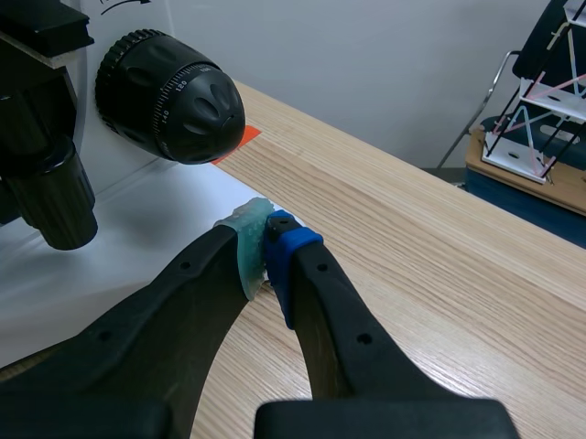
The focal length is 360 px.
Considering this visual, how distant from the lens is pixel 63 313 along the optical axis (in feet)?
0.601

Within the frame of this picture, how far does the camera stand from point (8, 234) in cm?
17.1

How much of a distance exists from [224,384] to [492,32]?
1169mm

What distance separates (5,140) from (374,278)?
0.232m

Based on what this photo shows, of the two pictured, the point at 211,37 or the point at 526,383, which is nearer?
the point at 526,383

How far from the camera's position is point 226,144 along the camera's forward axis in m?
0.168

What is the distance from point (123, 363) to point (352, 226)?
0.258m

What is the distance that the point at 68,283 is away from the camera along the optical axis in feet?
0.587

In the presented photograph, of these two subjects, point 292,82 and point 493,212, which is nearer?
point 493,212

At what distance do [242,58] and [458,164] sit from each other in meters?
0.787

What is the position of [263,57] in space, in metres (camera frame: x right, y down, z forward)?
(-0.114, -0.516, 1.145)

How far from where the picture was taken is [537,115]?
82.3 centimetres

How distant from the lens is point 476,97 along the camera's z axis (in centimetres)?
113.4

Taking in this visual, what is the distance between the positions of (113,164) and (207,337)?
0.143 metres

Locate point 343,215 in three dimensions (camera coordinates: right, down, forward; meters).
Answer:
(0.039, -0.002, 0.315)

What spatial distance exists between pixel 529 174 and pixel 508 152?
0.274 ft

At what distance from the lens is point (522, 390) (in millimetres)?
230

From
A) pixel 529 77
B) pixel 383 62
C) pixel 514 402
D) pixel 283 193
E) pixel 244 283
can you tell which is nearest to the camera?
pixel 244 283

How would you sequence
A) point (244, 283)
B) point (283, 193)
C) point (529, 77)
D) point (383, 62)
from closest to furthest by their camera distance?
point (244, 283) → point (283, 193) → point (529, 77) → point (383, 62)

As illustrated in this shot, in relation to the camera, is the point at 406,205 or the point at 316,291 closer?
the point at 316,291

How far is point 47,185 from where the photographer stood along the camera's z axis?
5.07 inches

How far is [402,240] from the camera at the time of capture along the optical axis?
304mm

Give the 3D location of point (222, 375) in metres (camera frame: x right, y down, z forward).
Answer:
(-0.046, 0.094, 0.212)
